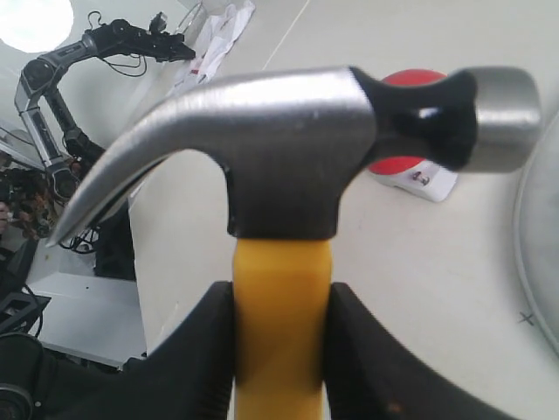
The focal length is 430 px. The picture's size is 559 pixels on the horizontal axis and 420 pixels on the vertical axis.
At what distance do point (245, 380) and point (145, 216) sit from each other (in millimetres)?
953

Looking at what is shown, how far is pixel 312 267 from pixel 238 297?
19mm

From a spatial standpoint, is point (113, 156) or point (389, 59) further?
point (389, 59)

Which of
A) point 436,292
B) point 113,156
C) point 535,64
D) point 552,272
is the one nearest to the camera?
point 113,156

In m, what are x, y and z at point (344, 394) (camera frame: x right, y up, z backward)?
(0.014, -0.042, -0.091)

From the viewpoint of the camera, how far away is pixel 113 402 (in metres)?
0.064

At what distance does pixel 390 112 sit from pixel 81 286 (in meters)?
1.515

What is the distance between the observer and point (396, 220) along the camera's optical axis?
0.375 meters

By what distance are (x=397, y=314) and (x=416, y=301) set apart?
0.057 ft

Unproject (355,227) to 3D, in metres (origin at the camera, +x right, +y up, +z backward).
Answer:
(0.074, -0.032, -0.411)

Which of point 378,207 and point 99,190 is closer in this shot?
point 99,190

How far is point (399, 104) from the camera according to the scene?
3.40 inches

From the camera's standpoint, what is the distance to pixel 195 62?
5.071ft

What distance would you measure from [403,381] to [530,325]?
22.2cm

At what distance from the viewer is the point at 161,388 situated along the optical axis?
0.224 feet

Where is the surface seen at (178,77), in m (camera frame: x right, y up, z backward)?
(-0.383, 0.449, -1.666)

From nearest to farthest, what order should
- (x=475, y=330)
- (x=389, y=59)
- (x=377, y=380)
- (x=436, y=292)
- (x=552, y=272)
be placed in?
(x=377, y=380) < (x=552, y=272) < (x=475, y=330) < (x=436, y=292) < (x=389, y=59)

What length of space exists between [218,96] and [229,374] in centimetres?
6.5

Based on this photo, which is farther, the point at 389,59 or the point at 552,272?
the point at 389,59

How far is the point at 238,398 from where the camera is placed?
11.1 centimetres

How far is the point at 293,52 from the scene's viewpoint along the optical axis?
812 millimetres

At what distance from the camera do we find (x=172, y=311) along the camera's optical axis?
626mm

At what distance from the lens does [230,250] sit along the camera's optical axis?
1.920 ft
